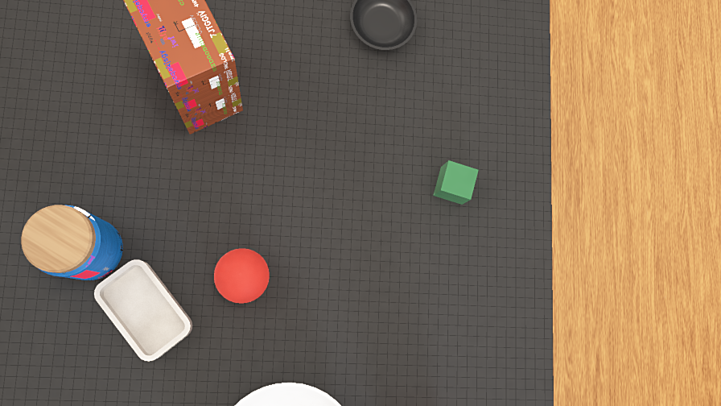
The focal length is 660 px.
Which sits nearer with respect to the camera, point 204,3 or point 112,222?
point 204,3

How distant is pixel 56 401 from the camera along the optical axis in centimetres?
67.0

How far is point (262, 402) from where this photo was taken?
26.65 inches

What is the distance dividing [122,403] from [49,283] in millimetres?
147

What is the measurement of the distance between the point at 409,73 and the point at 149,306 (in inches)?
15.38

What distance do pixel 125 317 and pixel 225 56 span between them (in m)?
0.30

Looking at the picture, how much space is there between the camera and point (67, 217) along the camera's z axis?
1.927 feet

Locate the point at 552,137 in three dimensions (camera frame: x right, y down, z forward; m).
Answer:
(0.469, -0.160, 1.608)

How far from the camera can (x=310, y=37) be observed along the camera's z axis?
2.512 feet

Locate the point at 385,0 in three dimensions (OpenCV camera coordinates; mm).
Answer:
(30, -239, 777)

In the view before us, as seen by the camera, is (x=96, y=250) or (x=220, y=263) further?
(x=220, y=263)

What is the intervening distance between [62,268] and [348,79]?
36.8 cm

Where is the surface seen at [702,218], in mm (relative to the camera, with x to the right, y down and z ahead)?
(843, 39, 1625)

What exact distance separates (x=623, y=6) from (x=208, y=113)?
4.472 feet

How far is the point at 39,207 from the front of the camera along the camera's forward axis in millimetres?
698

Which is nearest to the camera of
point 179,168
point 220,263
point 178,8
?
point 178,8

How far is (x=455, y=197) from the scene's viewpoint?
73.5 centimetres

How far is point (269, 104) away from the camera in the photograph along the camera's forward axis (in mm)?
747

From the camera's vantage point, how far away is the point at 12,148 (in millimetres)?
704

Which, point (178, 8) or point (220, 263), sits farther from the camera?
point (220, 263)

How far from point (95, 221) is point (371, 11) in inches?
15.42

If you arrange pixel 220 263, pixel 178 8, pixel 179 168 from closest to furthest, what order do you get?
pixel 178 8 < pixel 220 263 < pixel 179 168

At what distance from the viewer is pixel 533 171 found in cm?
77.5
